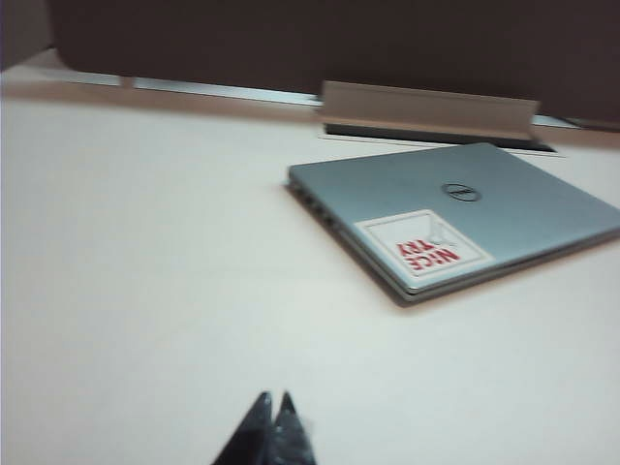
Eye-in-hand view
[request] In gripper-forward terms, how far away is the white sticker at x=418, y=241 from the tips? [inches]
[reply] Around 10.7 in to go.
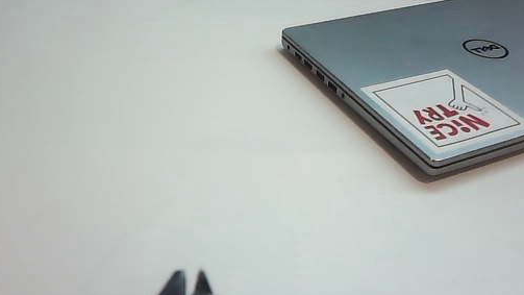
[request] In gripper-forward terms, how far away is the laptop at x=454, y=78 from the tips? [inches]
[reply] Around 11.8 in to go.
